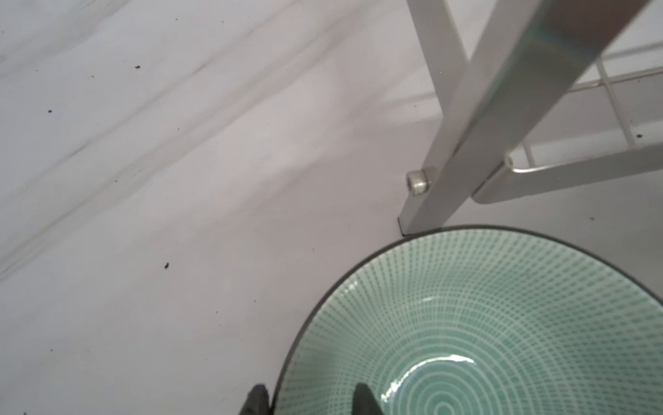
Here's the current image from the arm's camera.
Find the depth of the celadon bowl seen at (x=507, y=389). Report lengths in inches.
Looks like 4.3 in.

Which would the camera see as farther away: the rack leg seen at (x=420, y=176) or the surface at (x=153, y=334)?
That would be the surface at (x=153, y=334).

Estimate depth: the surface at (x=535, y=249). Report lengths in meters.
The depth is 0.097 m.

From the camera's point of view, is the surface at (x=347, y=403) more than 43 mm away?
Yes.

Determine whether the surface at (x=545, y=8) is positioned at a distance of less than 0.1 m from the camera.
Yes.

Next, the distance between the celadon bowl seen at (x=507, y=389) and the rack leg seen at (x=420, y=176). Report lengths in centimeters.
That's roughly 7.1 cm.

